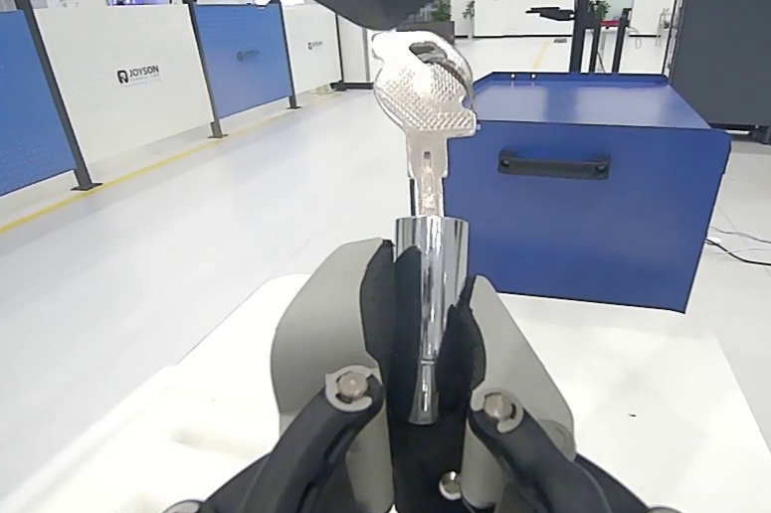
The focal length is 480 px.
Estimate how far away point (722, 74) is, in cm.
352.3
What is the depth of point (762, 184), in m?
2.886
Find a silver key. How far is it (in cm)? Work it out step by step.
Pixel: (425, 76)
Edge pixels: (418, 31), (435, 215)
Size in the image = √((435 - 418)² + (215 - 31)²) = 185 px
Real size ≈ 4.9 cm
Depth = focal length × real size / size in the image = 480 × 4.9 / 185 = 12.7 cm
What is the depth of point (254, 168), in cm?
339.9
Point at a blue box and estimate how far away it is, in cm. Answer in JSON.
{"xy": [584, 185], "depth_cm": 61.5}
